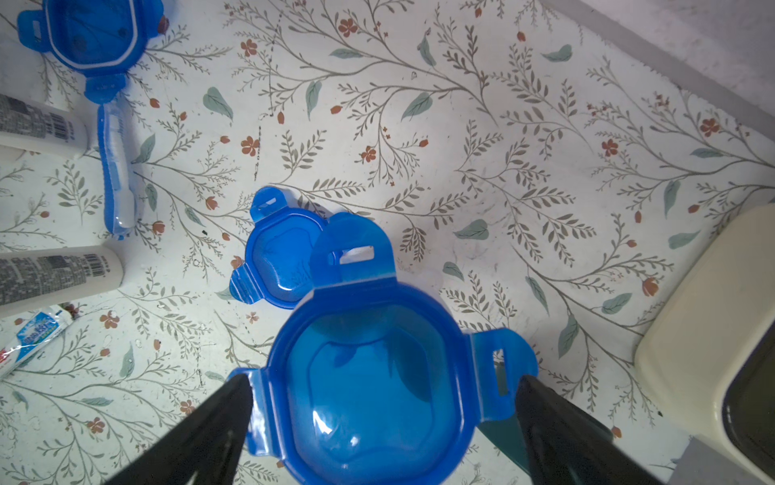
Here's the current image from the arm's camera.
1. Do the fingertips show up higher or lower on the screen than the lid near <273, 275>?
lower
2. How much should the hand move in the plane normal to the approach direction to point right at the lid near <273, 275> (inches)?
4.1 inches to the left, then 2.1 inches down
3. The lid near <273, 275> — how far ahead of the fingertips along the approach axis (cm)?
14.5 centimetres
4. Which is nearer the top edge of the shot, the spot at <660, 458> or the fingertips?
the fingertips
